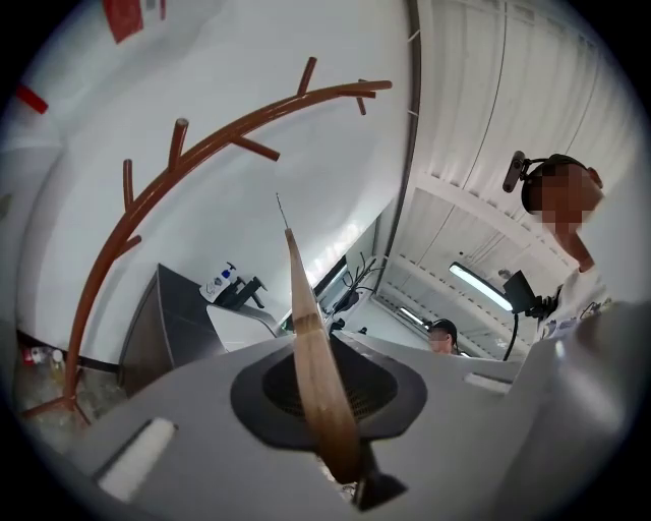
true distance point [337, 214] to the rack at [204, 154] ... 90.9 cm
